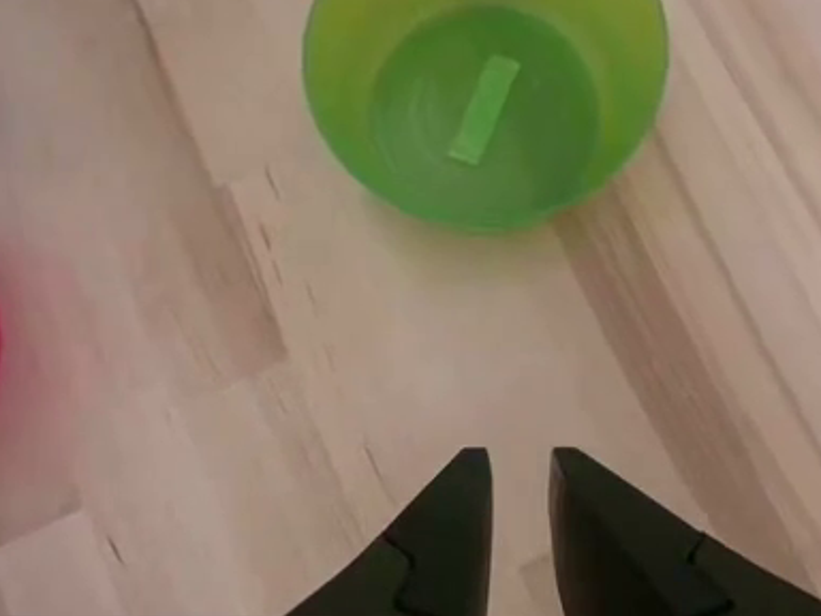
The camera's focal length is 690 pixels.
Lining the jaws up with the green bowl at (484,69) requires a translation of 0.2 cm left and 6.5 cm up.
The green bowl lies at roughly 27.4 cm from the camera.
